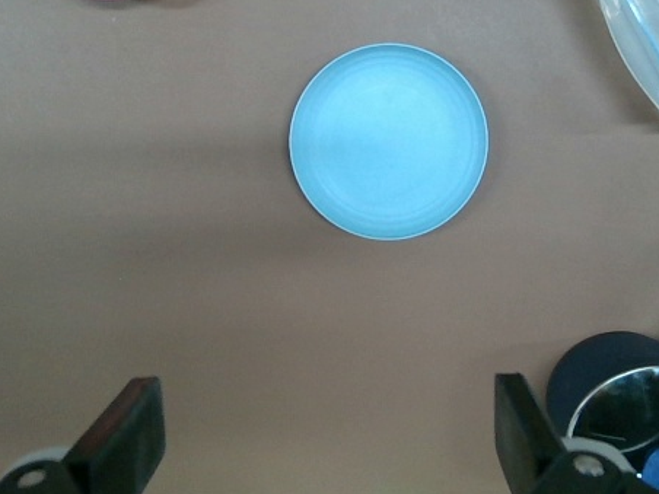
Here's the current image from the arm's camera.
Which way and how far, horizontally and vertically, to line the fingers up with the blue plate at column 388, row 130? -> right: 36 mm; up: 59 mm
Would a 200 mm advance of the TCP along its approach vector fall short of the blue plate at column 388, row 130? Return a boolean. -> true
